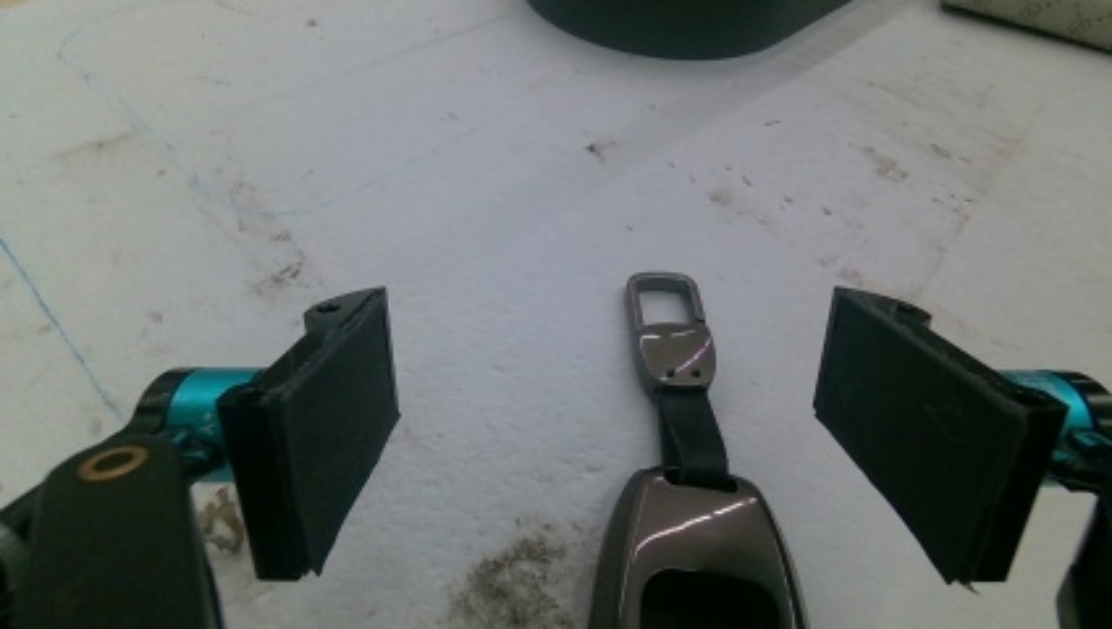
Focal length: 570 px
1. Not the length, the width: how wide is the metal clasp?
0.9 in
